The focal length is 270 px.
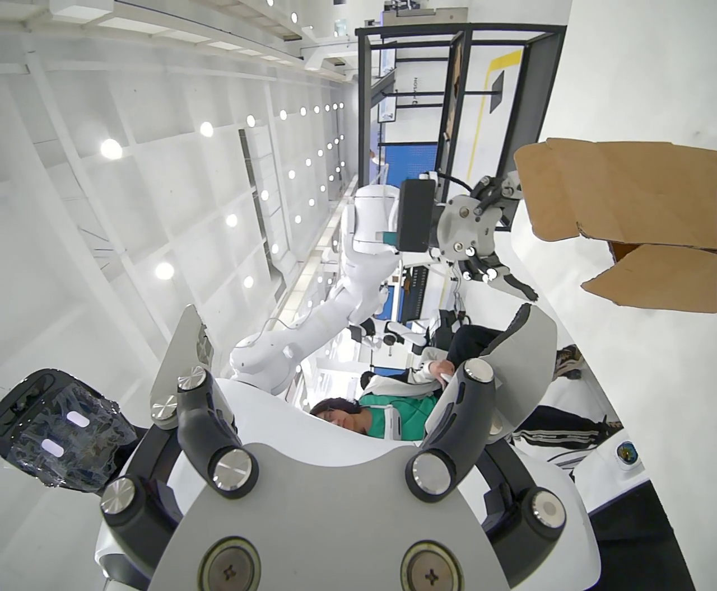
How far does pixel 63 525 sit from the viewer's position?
2581mm

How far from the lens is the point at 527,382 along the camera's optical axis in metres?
0.077

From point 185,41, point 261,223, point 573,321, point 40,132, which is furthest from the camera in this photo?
point 261,223

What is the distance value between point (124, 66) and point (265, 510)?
15.575 ft

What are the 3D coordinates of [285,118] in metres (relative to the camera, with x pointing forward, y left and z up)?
(5.394, 1.008, 3.603)

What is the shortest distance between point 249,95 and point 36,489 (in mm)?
5913

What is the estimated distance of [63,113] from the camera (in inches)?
102.18

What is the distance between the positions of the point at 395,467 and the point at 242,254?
509.7 cm

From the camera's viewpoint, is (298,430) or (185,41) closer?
(298,430)

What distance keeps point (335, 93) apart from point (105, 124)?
549.1 cm

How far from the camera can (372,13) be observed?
3930 mm

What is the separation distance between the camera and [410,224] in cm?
25.1

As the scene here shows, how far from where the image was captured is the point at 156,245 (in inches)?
139.47

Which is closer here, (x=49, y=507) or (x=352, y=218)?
(x=352, y=218)

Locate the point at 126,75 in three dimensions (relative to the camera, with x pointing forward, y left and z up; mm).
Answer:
(3045, 2475, 2665)

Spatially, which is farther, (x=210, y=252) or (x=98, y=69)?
(x=210, y=252)

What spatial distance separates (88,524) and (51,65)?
16.110 feet

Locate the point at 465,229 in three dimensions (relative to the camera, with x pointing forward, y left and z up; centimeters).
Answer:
(29.5, -14.7, 7.3)

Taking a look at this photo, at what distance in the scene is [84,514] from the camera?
2767mm

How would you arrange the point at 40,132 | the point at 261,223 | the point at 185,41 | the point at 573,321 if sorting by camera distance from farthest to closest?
the point at 261,223, the point at 185,41, the point at 40,132, the point at 573,321

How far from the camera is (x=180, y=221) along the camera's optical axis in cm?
379.4

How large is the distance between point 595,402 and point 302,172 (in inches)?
243.62

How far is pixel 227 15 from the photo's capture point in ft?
12.043
